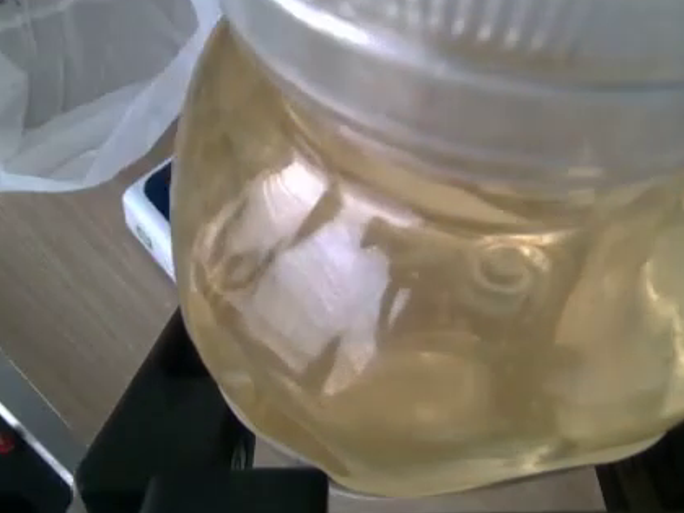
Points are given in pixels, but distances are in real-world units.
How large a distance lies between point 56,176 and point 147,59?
13.3 cm

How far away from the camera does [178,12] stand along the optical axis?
0.44 meters

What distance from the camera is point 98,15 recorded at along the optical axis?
411 mm

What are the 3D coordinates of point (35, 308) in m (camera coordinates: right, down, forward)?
(-0.207, 0.035, 0.366)

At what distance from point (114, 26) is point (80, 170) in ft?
0.46

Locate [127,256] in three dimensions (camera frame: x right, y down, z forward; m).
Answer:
(-0.155, 0.000, 0.392)

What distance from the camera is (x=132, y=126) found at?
0.36m

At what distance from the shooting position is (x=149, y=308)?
0.38 metres

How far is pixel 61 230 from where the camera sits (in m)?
0.39

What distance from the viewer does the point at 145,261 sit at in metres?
0.39

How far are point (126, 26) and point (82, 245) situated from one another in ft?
0.58

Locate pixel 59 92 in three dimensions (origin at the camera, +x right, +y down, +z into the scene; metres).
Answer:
(-0.210, -0.123, 0.399)

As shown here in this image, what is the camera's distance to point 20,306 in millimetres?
365

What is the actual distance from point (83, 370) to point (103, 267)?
0.237 feet

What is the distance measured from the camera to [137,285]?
15.21 inches

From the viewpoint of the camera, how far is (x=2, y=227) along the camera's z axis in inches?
14.96
